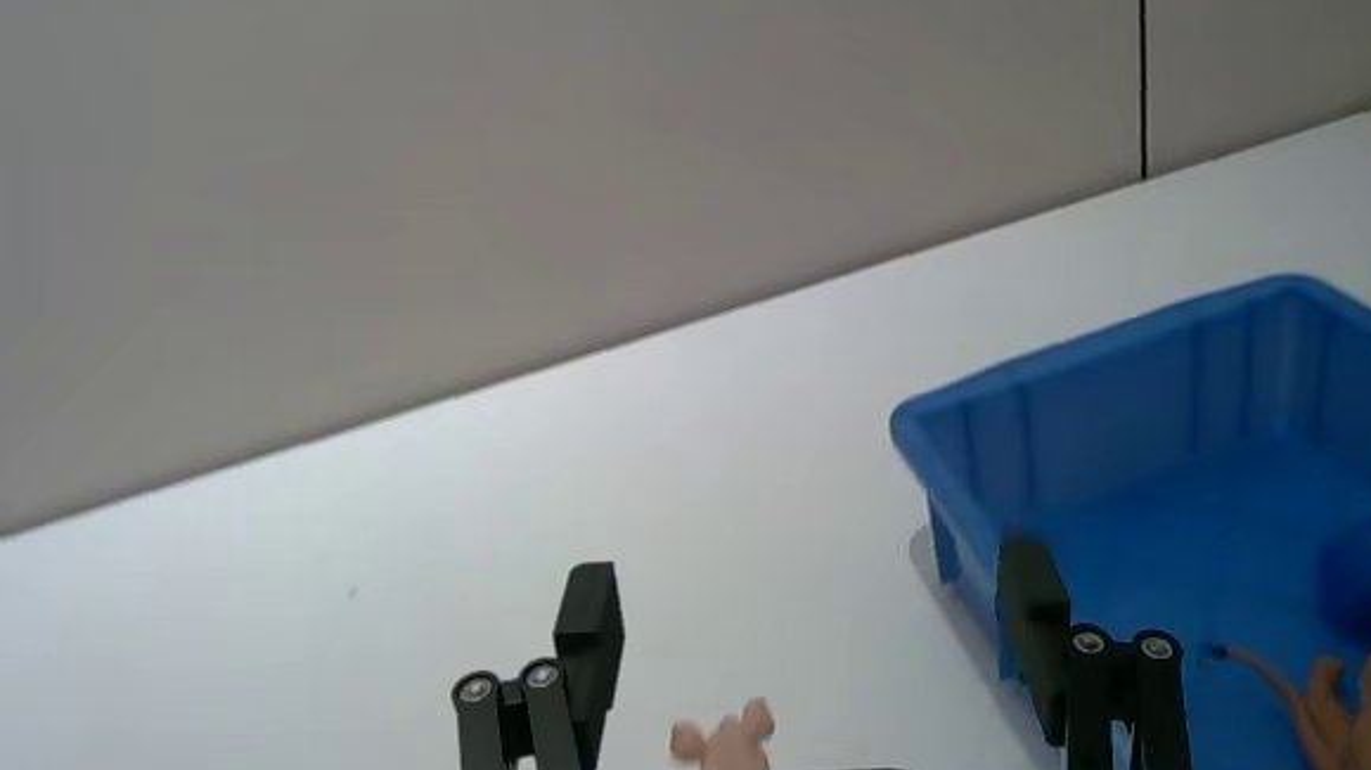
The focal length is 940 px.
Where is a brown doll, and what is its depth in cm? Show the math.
Pixel: (728, 759)
Edge pixels: (679, 762), (772, 733)
Size in pixels = sqrt((772 - 679)^2 + (762 - 733)^2) = 97 px
Actual size: about 2.7 cm
Depth = focal length * actual size / size in pixels = 940 * 2.7 / 97 = 26.2 cm
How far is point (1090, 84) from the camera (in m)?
0.572
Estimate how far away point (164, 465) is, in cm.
49.9
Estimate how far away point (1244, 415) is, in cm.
37.0
